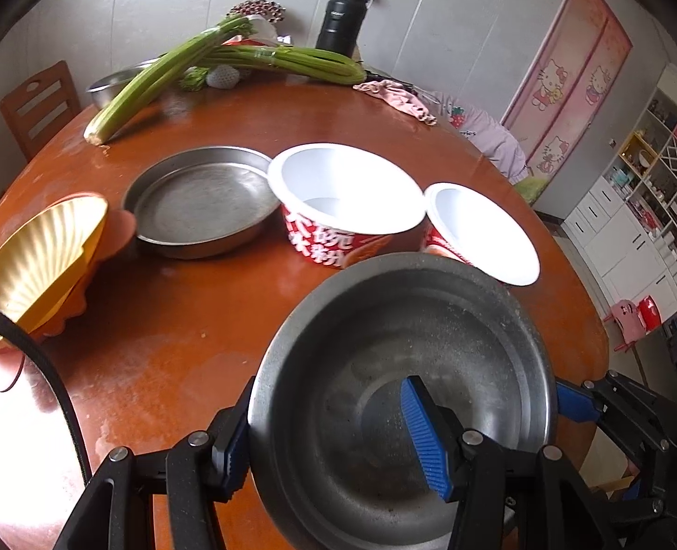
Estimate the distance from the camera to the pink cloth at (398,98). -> 52.0 cm.
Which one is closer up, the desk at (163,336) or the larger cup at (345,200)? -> The desk.
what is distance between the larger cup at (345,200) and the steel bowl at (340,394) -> 17.1 cm.
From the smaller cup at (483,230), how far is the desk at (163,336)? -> 26.9 cm.
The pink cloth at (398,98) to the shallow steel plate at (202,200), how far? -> 49.6 cm.
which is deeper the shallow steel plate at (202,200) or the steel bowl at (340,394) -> The shallow steel plate.
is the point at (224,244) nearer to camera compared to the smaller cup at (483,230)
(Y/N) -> Y.
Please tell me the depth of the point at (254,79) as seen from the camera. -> 48.9 cm.
